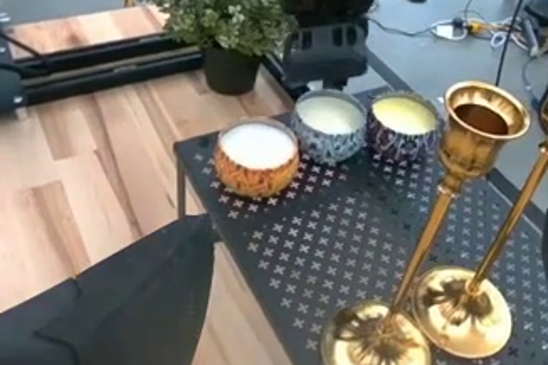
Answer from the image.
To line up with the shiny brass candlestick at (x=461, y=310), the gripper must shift right.
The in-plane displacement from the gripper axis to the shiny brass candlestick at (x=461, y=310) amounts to 7.2 centimeters to the right and 16.9 centimeters down.
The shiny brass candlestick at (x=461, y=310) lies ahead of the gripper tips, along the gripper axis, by 19.0 centimeters.
